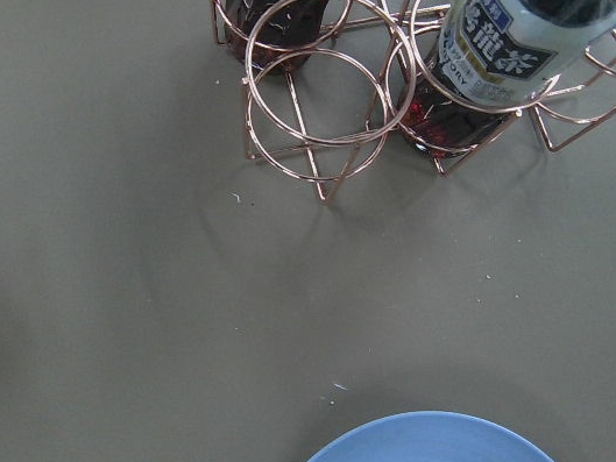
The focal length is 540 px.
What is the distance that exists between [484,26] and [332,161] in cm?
16.2

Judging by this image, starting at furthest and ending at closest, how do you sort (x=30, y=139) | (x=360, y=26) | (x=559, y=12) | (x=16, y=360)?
1. (x=360, y=26)
2. (x=30, y=139)
3. (x=16, y=360)
4. (x=559, y=12)

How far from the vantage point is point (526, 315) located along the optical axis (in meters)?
0.37

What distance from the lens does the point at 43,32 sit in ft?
1.24

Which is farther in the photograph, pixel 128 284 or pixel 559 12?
pixel 128 284

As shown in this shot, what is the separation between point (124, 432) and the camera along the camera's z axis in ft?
1.08

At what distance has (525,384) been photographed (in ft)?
1.19

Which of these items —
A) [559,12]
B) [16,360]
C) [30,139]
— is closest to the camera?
[559,12]

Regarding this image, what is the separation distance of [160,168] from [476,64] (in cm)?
21.4

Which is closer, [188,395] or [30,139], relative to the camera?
[188,395]

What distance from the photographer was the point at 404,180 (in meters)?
0.38

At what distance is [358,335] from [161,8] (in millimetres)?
271

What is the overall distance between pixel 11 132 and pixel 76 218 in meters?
0.07

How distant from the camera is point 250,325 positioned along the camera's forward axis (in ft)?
1.15

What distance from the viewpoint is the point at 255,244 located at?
36.3 cm

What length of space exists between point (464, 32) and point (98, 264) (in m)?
0.26

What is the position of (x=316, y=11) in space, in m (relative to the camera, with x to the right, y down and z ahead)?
(0.005, -0.130, 0.317)

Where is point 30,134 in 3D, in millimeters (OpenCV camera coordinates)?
(-184, -64, 362)

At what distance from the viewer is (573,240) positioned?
1.270ft

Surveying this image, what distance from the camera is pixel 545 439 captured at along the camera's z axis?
0.36 metres

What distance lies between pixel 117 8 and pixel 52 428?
0.932 ft

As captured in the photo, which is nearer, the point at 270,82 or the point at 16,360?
the point at 16,360

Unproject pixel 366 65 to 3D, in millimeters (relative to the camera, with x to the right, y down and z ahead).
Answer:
(43, -123, 400)
